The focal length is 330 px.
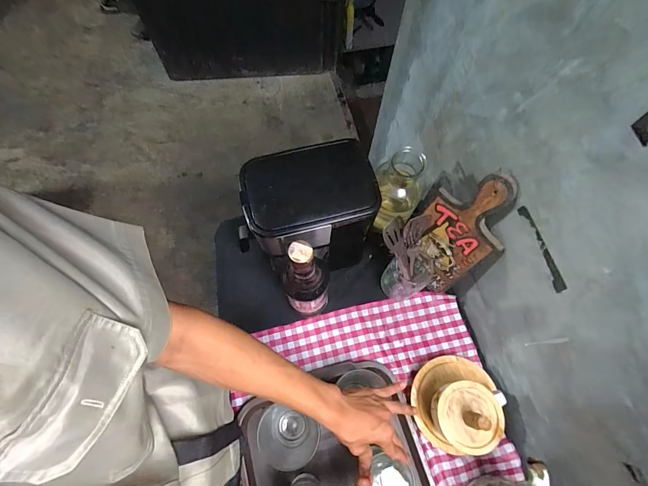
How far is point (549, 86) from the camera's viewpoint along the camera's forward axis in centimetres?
38.2

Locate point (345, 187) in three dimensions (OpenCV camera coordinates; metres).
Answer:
(0.032, -0.084, 0.491)

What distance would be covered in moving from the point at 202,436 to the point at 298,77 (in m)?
1.596

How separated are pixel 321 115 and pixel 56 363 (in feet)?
5.200

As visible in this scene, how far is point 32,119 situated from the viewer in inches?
56.01

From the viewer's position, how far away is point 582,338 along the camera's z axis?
41.1 cm

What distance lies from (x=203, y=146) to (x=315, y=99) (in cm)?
58.9

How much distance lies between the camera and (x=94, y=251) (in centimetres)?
28.0

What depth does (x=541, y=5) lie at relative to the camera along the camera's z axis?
37.5 centimetres

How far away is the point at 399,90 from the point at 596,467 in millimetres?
782

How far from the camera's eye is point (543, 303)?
46.2cm

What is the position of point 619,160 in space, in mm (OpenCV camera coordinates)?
(291, -81, 323)

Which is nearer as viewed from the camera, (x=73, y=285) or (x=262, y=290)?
(x=73, y=285)

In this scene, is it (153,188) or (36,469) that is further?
(153,188)

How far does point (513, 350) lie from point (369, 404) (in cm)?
27.2

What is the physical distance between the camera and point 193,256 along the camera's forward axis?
4.610 ft

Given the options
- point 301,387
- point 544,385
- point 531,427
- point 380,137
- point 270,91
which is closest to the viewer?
point 301,387

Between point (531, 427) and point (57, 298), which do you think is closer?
point (57, 298)

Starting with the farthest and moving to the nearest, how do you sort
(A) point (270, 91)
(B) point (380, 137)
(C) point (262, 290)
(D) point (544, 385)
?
(A) point (270, 91)
(B) point (380, 137)
(C) point (262, 290)
(D) point (544, 385)

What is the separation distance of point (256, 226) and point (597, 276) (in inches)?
16.42

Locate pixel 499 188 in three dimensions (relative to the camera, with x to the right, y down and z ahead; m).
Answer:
(0.254, -0.078, 0.473)

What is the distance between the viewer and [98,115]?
4.797 feet

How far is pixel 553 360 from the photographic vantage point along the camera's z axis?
466 millimetres
